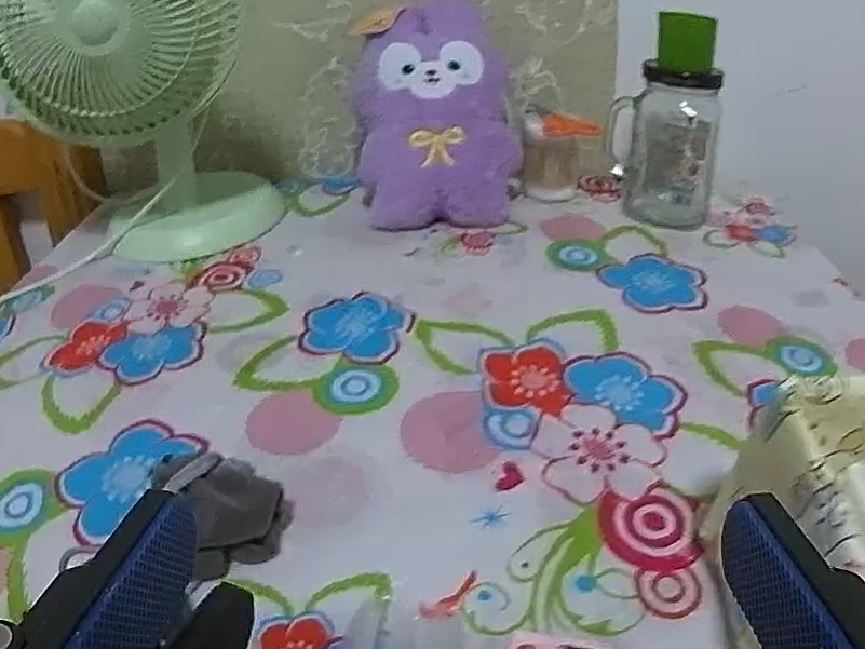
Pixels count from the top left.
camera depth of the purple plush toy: 537 mm
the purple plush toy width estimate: 127 mm
